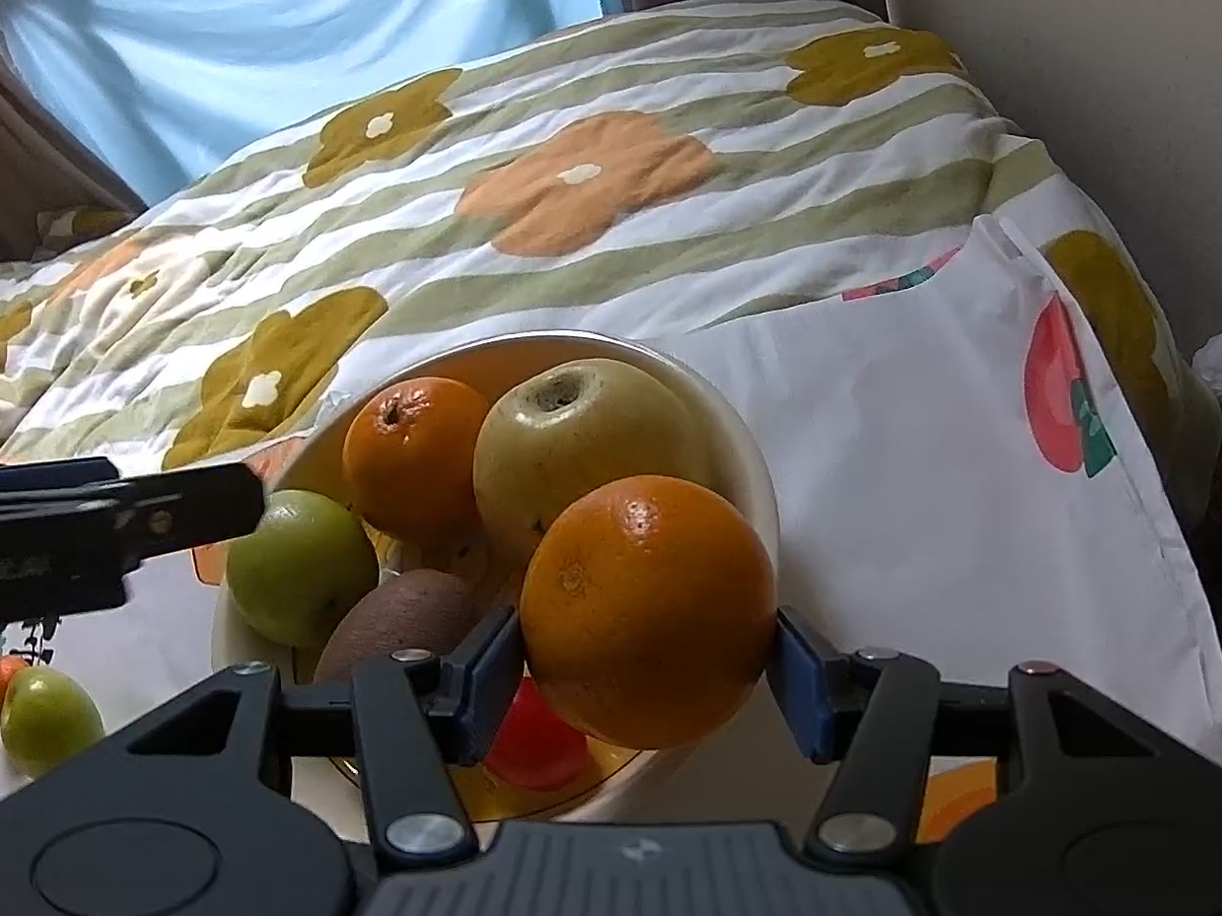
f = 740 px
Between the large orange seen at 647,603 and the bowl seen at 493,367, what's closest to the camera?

large orange

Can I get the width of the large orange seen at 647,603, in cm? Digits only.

4.5

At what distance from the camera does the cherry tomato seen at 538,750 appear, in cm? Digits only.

18.9

